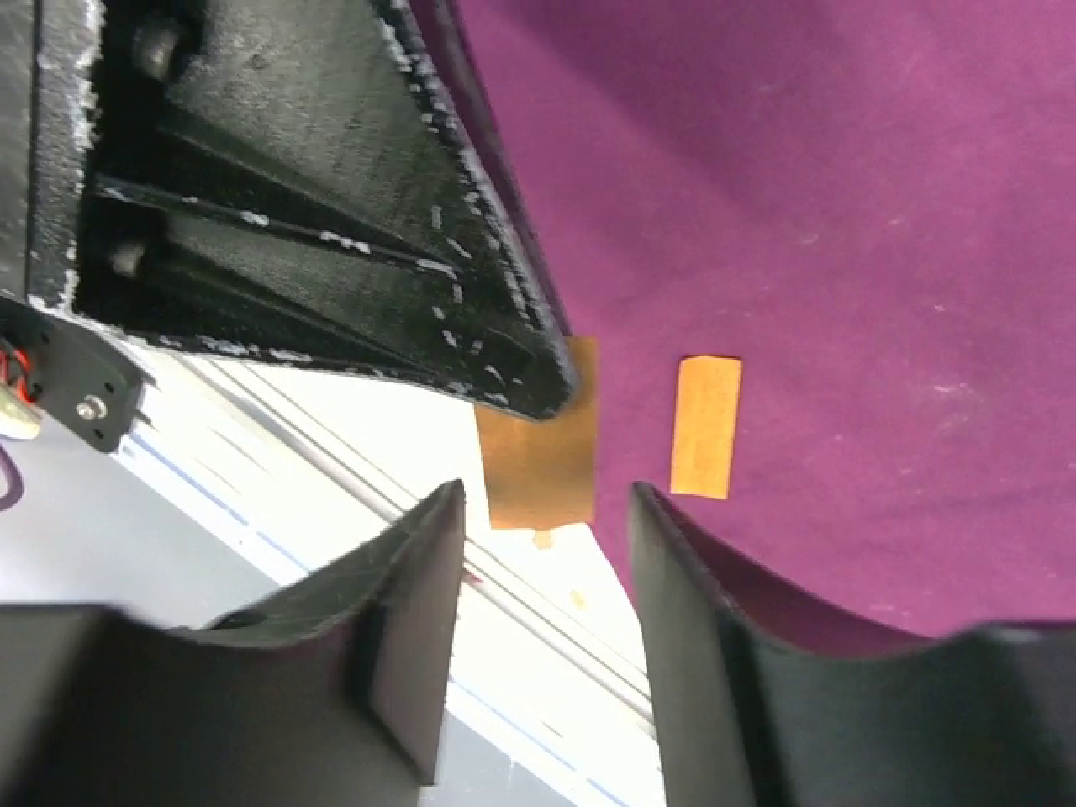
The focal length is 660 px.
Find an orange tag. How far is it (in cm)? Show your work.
Pixel: (706, 426)
Edge pixels: (674, 423), (734, 429)
Span in pixels = √((734 − 674)² + (429 − 423)²) = 60 px
Actual span ≈ 2.2 cm
Distance from the camera = focal length × actual span / span in pixels = 660 × 2.2 / 60 = 24.2 cm
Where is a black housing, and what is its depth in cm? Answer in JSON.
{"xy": [286, 202], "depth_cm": 8.9}
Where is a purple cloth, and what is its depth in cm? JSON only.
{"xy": [841, 202], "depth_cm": 19.1}
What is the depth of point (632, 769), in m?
0.368
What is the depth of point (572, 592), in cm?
31.3
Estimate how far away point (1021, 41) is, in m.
0.160
